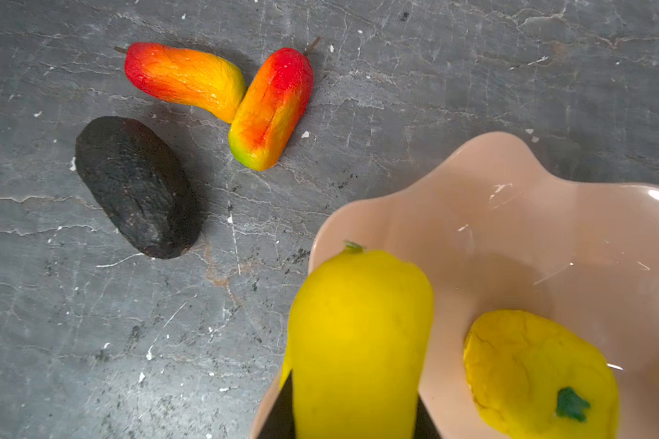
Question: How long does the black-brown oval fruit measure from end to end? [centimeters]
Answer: 9.1 centimeters

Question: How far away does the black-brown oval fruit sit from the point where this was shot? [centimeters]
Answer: 18.3 centimeters

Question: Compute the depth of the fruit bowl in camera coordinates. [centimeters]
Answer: 19.4 centimeters

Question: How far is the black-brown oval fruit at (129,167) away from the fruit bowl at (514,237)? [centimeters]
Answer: 23.1 centimeters

